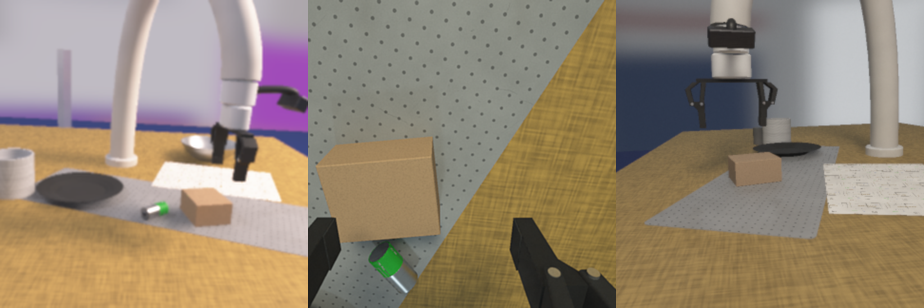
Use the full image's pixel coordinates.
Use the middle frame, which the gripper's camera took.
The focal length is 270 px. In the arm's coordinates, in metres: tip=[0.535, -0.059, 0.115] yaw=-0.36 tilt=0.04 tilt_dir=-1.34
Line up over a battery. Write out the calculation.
Battery: pixel (393, 267)
Where the gripper would land: (428, 179)
Error right in the picture ≈ -0.036 m
Error up in the picture ≈ -0.109 m
Picture right, in the arm's axes = (cos(yaw), sin(yaw)) = (cos(-0.36), sin(-0.36)) = (0.936, -0.352)
Picture up, in the arm's axes = (-sin(yaw), cos(yaw)) = (0.352, 0.936)
Move = error right × picture right + error up × picture up = -0.036 × (0.936, -0.352) + (-0.109) × (0.352, 0.936) = (-0.072, -0.089) m
Target = tip + move = (0.535, -0.059) + (-0.072, -0.089) = (0.463, -0.148) m
Length of the move = √((-0.072)² + (-0.089)²) = 0.114 m
Lined up already (within 0.02 m)? 0.114 ≥ 0.02, so no
